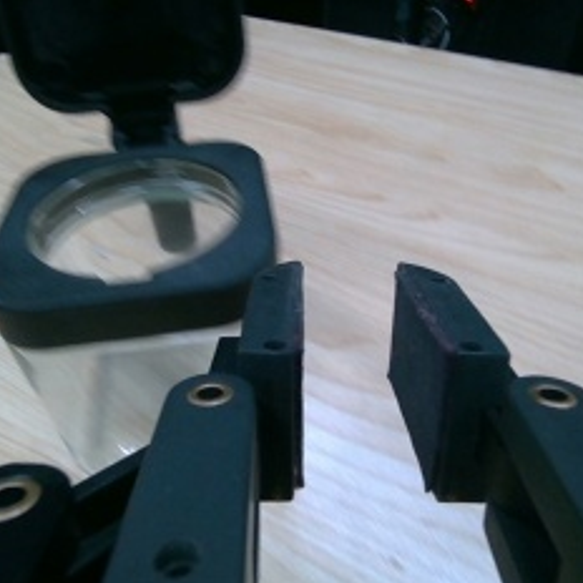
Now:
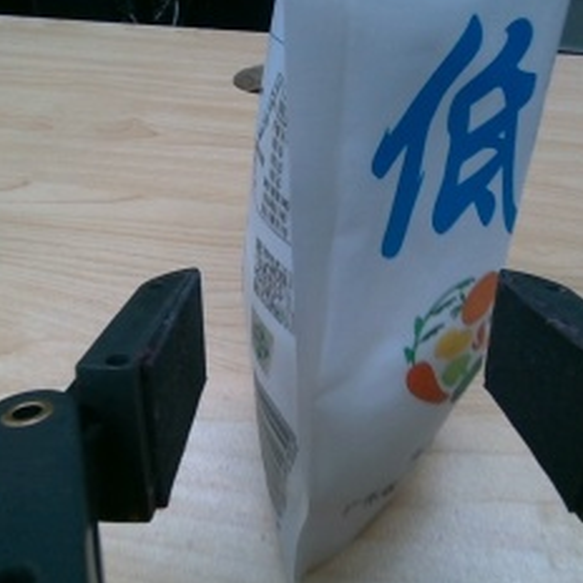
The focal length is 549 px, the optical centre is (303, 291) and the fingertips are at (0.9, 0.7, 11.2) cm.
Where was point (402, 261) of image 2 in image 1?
out of view
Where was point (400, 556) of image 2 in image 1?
out of view
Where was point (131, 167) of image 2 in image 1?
[543, 220]
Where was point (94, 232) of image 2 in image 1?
[523, 288]
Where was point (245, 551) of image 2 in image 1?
out of view
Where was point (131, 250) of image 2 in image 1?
[575, 321]
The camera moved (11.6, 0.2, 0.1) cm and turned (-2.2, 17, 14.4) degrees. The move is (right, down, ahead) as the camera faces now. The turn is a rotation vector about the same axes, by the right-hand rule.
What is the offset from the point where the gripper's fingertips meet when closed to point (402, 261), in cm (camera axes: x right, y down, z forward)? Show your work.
Same point in image 1: out of view, so can't triangulate
Depth by eye ~ 10.5 cm
Right of the camera = (x - centre x) * depth / focal length = (402 - 303) * 10.5 / 549 = 1.9 cm
Down from the camera = (y - centre y) * depth / focal length = (261 - 291) * 10.5 / 549 = -0.6 cm
Offset = (right, down, depth) - fingertips = (1.9, -0.6, 10.5) - (0.9, 0.7, 11.2) = (1.0, -1.3, -0.7) cm
Between the fingers? maybe
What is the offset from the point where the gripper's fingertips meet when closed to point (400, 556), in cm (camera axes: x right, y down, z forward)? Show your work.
Same point in image 1: out of view, so can't triangulate
Depth by eye ~ 14.8 cm
Right of the camera = (x - centre x) * depth / focal length = (400 - 303) * 14.8 / 549 = 2.6 cm
Down from the camera = (y - centre y) * depth / focal length = (556 - 291) * 14.8 / 549 = 7.1 cm
Offset = (right, down, depth) - fingertips = (2.6, 7.1, 14.8) - (0.9, 0.7, 11.2) = (1.7, 6.4, 3.6) cm
Between the fingers? no
